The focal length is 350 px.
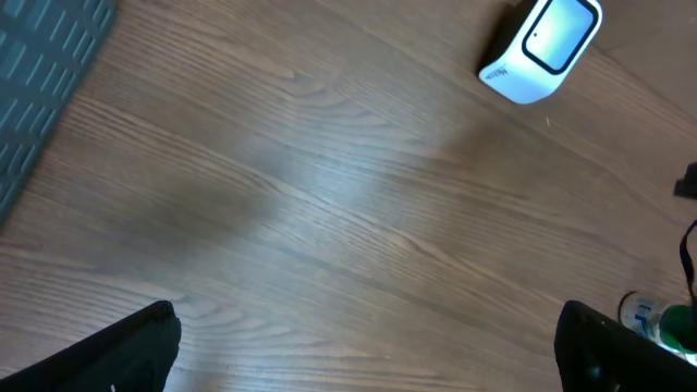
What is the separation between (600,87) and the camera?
541mm

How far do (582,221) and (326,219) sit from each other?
0.41 meters

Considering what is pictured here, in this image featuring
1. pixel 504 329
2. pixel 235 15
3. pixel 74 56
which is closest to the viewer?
pixel 74 56

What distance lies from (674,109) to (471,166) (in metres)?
0.40

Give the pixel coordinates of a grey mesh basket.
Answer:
(44, 75)

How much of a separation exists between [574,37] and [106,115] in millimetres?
541

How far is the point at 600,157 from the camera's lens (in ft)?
1.80

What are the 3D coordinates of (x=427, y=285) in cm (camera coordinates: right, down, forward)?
(10.5, 12.1, 47.9)

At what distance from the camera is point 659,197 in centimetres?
59.0

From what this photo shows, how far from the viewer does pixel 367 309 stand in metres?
0.46

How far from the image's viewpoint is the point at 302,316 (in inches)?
17.12

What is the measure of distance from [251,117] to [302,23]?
127 mm

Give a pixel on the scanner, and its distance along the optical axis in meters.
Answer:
(541, 44), 0.422 meters

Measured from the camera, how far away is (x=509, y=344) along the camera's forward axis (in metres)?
0.52

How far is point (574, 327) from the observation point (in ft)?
0.28

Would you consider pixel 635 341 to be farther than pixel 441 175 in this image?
No

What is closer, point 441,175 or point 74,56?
point 74,56

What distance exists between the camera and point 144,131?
0.38m

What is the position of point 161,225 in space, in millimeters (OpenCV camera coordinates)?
(-206, 32, 386)
